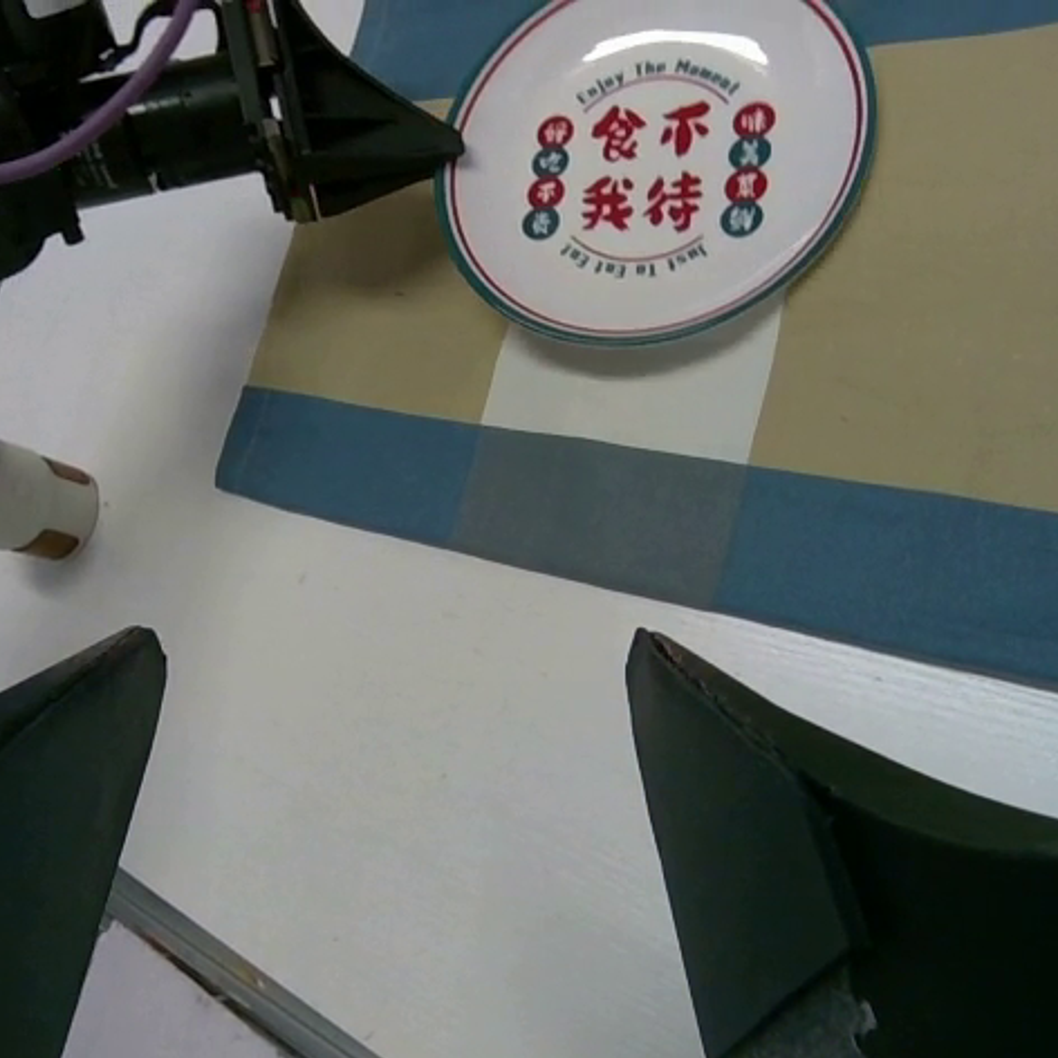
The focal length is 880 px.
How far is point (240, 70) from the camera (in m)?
0.400
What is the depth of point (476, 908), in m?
0.401
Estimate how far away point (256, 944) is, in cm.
46.5
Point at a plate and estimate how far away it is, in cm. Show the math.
Position in the image: (666, 158)
Opposite edges: (440, 173), (864, 173)
Span in the image = 864 - 440 = 424 px
True span: about 20.1 cm
Distance = focal length * true span / span in the image = 880 * 20.1 / 424 = 41.7 cm
